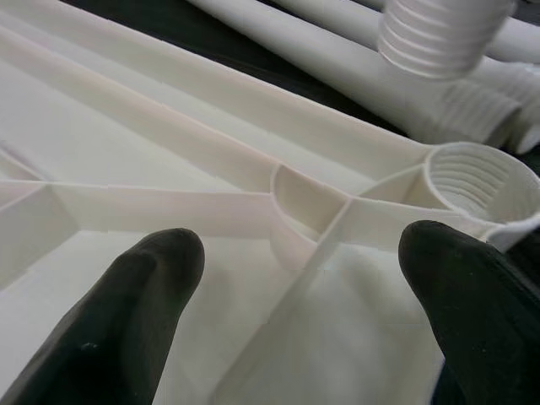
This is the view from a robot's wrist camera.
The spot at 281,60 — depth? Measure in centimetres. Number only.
25.2
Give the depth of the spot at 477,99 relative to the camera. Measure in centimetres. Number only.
17.9
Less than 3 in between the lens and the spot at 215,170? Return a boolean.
False
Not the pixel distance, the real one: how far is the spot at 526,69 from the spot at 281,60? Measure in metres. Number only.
0.150
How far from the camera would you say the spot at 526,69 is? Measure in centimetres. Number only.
17.7
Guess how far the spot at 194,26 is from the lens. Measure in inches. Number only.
10.8
